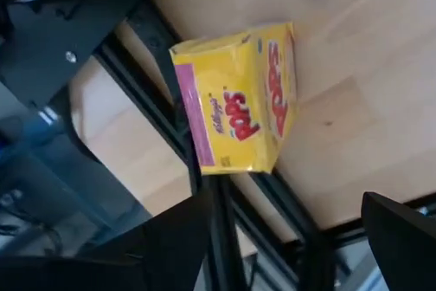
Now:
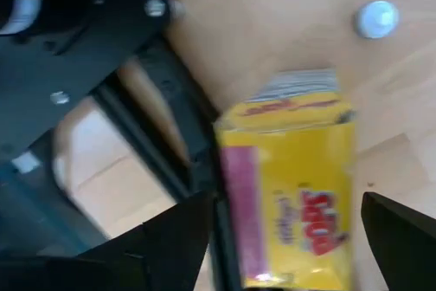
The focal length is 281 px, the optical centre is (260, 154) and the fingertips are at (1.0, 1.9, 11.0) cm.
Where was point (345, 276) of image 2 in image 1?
[262, 159]
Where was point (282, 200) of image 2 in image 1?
[212, 100]
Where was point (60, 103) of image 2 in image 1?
[73, 61]
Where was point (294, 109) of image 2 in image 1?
[219, 38]
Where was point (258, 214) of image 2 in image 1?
[200, 112]
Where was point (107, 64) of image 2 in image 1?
[104, 25]
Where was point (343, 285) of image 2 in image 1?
[261, 165]
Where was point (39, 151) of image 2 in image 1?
[59, 106]
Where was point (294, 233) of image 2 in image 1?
[223, 124]
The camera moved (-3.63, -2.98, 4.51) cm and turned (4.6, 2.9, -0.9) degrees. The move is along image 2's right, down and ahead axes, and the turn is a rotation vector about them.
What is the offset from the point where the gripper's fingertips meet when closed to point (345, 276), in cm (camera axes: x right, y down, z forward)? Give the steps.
Match in image 1: (262, 159)
Lens distortion: small
Corrected for the turn = (262, 159) rotated by (-4.6, -2.9, 0.9) degrees = (247, 182)
Parallax in x = 247 - 345 = -98 px
Pixels from centre = 247 - 260 = -13 px
Depth = (focal length · move right - pixels from centre · move ahead) / parallax = (281 · (-3.63) - (-13) · 4.51) / (-98) = (-1020.03 - (-58.63)) / (-98) = -961.4 / (-98) = 9.8 cm
Right of the camera = (x - centre x) · depth / focal length = (345 - 260) · 9.8 / 281 = 3.0 cm
Down from the camera = (y - centre y) · depth / focal length = (276 - 154) · 9.8 / 281 = 4.3 cm
From the fingertips = (right, down, depth) - fingertips = (3.0, 4.3, 9.8) - (1.0, 1.9, 11.0) = (2.0, 2.4, -1.2) cm
Would the fingertips close on that exact spot? no
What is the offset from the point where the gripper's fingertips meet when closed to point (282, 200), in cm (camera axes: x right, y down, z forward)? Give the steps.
Match in image 1: (212, 100)
Lens distortion: small
Corrected for the turn = (212, 100) rotated by (-4.6, -2.9, 0.9) degrees = (199, 122)
Parallax in x = 199 - 282 = -83 px
Pixels from centre = 199 - 260 = -61 px
Depth = (focal length · move right - pixels from centre · move ahead) / parallax = (281 · (-3.63) - (-61) · 4.51) / (-83) = (-1020.03 - (-275.11)) / (-83) = -744.92 / (-83) = 9.0 cm
Right of the camera = (x - centre x) · depth / focal length = (282 - 260) · 9.0 / 281 = 0.7 cm
Down from the camera = (y - centre y) · depth / focal length = (200 - 154) · 9.0 / 281 = 1.5 cm
From the fingertips = (right, down, depth) - fingertips = (0.7, 1.5, 9.0) - (1.0, 1.9, 11.0) = (-0.3, -0.4, -2.0) cm
Would the fingertips close on that exact spot? maybe
